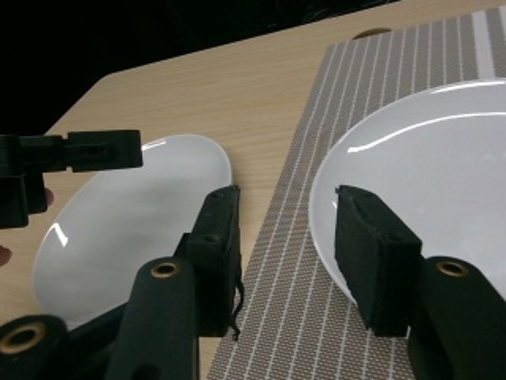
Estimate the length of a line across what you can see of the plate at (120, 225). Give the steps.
Actual span ≈ 19.6 cm
Opposite edges: (41, 309), (206, 138)
Span in pixels = √((206 − 41)² + (309 − 138)²) = 238 px
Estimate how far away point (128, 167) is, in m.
0.209
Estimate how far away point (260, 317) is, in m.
0.214
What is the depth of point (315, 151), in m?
0.299
